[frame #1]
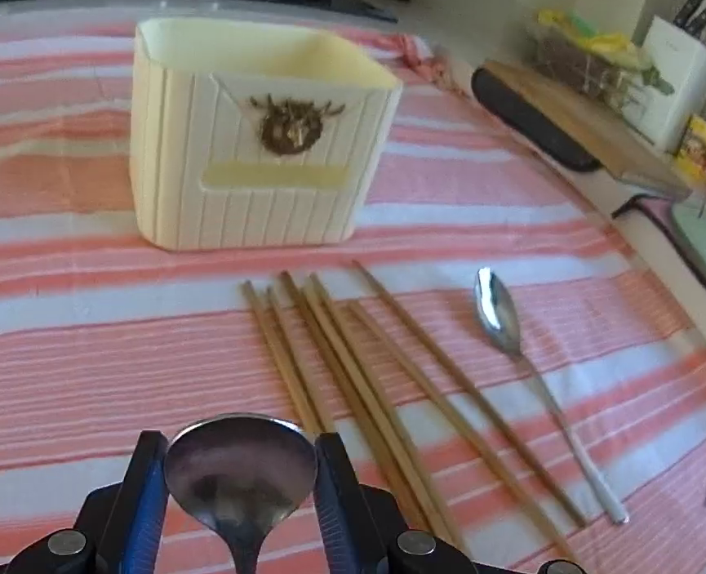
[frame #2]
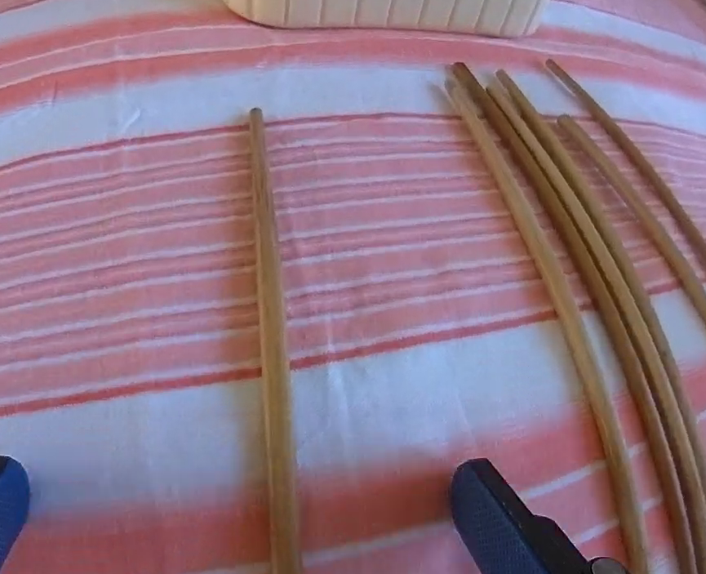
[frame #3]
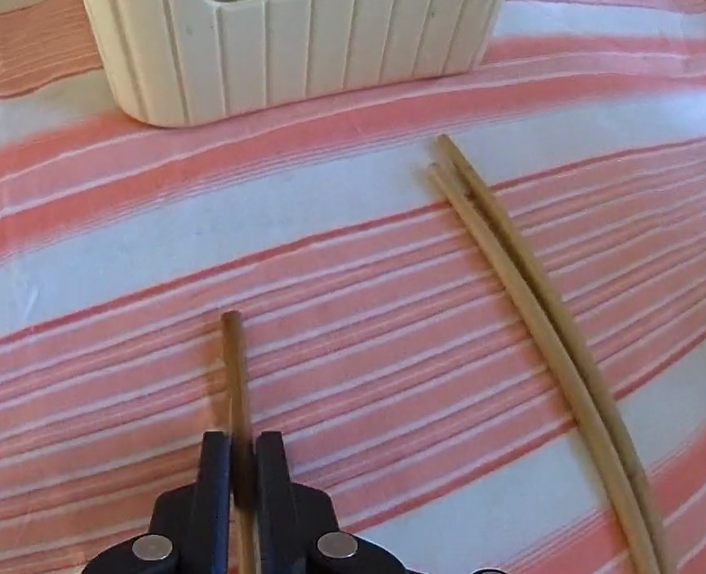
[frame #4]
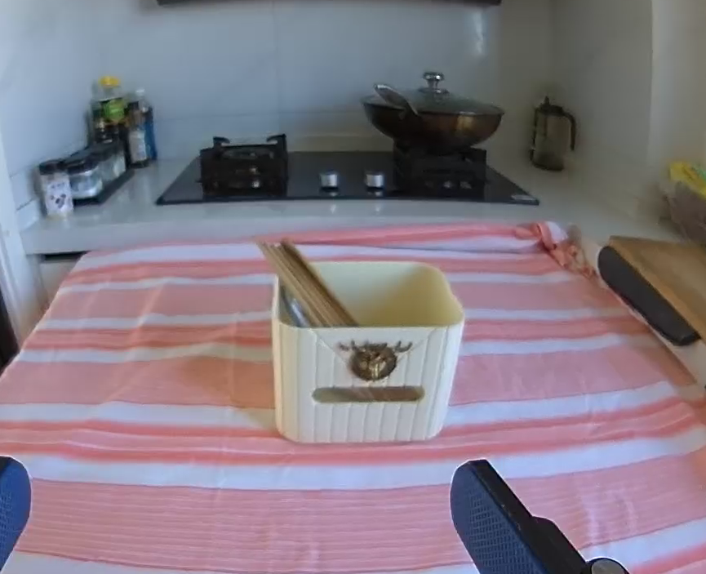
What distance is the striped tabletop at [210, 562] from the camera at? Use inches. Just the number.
12.6
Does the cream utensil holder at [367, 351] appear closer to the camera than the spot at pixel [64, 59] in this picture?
yes
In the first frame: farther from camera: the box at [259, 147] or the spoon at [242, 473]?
box
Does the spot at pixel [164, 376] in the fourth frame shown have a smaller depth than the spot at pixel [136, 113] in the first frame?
no
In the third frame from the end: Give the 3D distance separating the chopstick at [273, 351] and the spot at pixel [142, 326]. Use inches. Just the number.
1.3
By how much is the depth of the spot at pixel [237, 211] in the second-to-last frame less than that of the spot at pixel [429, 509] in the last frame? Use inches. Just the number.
9.2
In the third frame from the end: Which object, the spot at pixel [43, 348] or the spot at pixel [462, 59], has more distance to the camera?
spot at pixel [462, 59]
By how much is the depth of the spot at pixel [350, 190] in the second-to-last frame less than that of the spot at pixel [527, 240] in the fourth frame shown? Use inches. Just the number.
27.4
